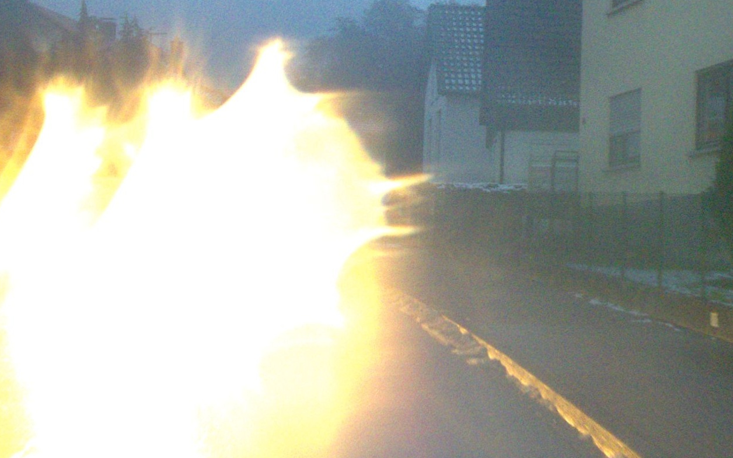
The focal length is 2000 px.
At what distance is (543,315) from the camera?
2136cm

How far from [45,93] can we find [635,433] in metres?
62.8

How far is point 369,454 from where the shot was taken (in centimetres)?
1112

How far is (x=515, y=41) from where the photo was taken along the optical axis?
2381 inches

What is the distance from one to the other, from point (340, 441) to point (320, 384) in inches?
118

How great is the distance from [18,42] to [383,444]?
66130mm

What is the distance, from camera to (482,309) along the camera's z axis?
21495mm

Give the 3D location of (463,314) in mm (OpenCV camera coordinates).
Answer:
(1024, 905, 21194)

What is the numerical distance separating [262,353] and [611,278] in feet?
27.1

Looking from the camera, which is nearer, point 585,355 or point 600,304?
point 585,355

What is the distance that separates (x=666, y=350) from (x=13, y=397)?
5.88m

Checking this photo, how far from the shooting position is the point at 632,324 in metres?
20.1

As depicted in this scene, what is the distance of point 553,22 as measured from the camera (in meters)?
60.9

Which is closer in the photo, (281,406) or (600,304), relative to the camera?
(281,406)

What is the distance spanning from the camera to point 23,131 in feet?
213

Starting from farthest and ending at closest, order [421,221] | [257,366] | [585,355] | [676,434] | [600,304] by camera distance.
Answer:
1. [421,221]
2. [600,304]
3. [585,355]
4. [257,366]
5. [676,434]

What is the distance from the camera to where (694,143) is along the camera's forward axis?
3187 centimetres

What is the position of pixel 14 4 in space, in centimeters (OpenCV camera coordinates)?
(-1338, -850, 7615)

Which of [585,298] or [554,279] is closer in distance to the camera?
[585,298]

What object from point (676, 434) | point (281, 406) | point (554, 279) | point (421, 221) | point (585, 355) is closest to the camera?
point (676, 434)

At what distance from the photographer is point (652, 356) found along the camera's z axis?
16.5 meters

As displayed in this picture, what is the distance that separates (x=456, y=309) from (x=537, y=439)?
32.1 ft

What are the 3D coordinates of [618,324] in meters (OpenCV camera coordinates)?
(2.56, 0.96, 20.22)
